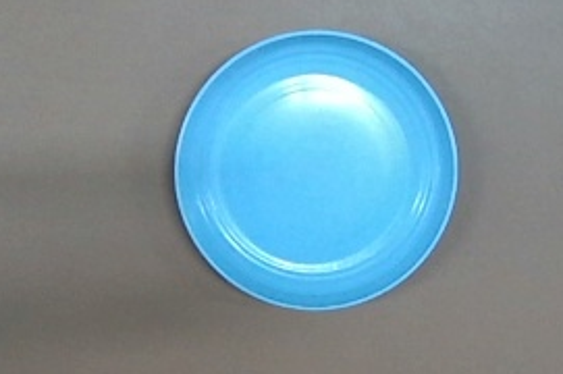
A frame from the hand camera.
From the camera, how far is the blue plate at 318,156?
Approximately 574mm.
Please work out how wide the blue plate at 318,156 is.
Something like 196mm.
